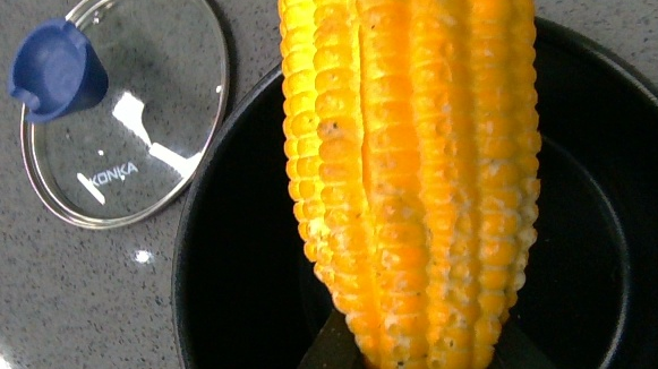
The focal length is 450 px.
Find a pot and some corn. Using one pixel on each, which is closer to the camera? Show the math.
Pot: pixel (612, 252), depth ~ 18.7 cm
Corn: pixel (410, 162), depth ~ 7.2 cm
Depths: 7.2 < 18.7
Closer to the camera: corn
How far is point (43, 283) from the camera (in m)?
0.307
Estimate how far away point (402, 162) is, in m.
0.071
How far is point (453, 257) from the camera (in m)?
0.072
